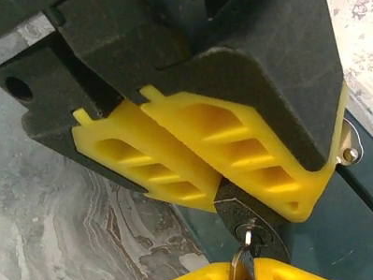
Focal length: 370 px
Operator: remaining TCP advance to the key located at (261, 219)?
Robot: 0.9 cm
